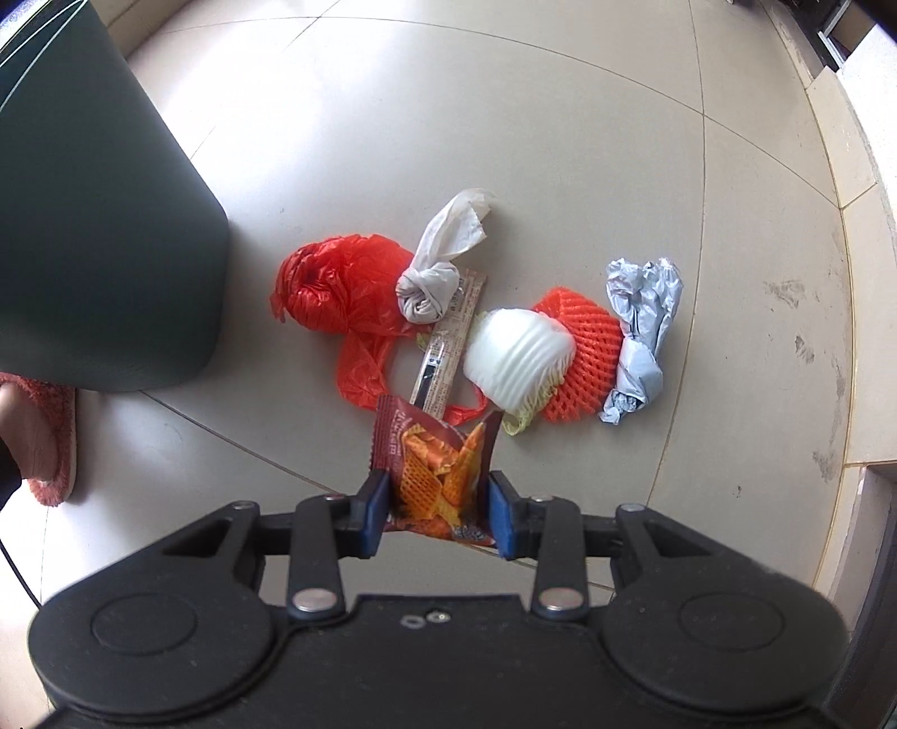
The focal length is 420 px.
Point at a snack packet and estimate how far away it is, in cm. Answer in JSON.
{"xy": [437, 466], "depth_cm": 12.8}
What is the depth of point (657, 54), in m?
0.397
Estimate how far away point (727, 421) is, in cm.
30.8
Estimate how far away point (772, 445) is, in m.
0.304
